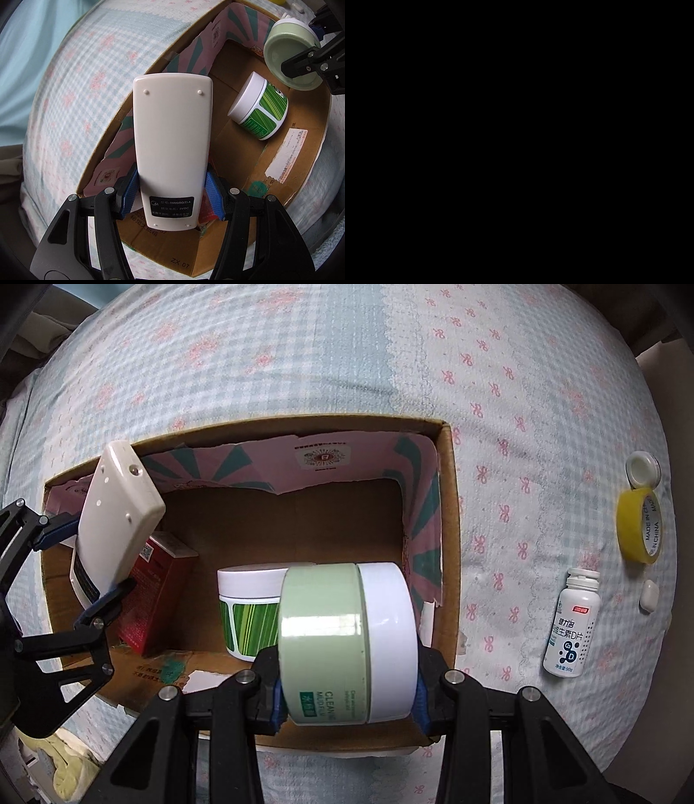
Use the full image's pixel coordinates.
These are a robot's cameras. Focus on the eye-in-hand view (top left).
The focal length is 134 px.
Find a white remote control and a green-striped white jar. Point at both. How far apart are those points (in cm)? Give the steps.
White remote control: at (173, 138), depth ~ 9.5 cm
Green-striped white jar: at (259, 110), depth ~ 11.4 cm
Difference across the image ~ 9.3 cm
Depth difference = 11.4 - 9.5 = 1.9 cm
Straight-line distance = sqrt(difference across the image**2 + depth difference**2) = sqrt(9.3**2 + 1.9**2) = 9.5 cm
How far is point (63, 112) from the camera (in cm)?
25.9
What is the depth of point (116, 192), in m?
0.077
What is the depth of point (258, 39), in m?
0.127
